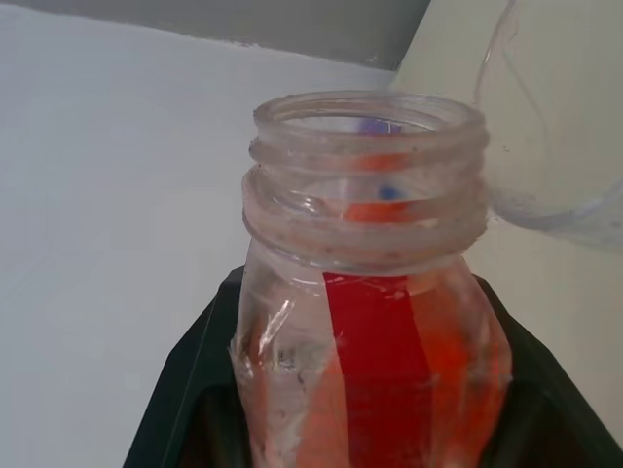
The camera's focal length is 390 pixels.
### Is the point at (151, 417) less than 10 centimetres out from the lens?
A. Yes
B. No
A

### how far away is the point at (193, 337) from the point at (368, 67)
A. 141 centimetres
B. 85 centimetres
B

### Going by depth from the camera, is the point at (368, 67) the nearer one relative to the point at (221, 292)?
A. Yes
B. No
B

### Need depth of the point at (193, 337) from the camera.
A. 4 centimetres
B. 7 centimetres
C. 3 centimetres
D. 2 centimetres
B

### Next, the distance between the point at (151, 417) and the point at (580, 399).
A. 4 centimetres
B. 7 centimetres
B

### Say the depth of the point at (179, 362).
A. 11 centimetres
B. 4 centimetres
C. 7 centimetres
D. 20 centimetres
C

### Could you check if the point at (580, 399) is closer to the camera than 12 centimetres?
A. Yes
B. No
A

